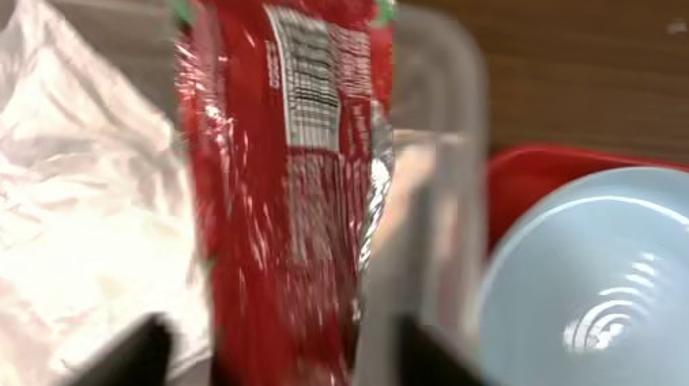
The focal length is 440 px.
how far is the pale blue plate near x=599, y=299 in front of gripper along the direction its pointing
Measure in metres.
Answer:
I'd say 0.111 metres.
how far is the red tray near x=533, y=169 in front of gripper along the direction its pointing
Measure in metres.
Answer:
I'd say 0.140 metres.
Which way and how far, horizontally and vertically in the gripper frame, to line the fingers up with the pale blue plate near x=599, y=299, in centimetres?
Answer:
It's 16.9 centimetres right and 8.8 centimetres down.
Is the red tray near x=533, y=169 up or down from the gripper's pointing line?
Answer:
Move down.
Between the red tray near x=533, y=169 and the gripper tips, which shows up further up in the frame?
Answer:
In the frame, the red tray near x=533, y=169 appears further up.
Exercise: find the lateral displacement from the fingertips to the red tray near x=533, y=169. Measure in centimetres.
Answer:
13.2 centimetres right.
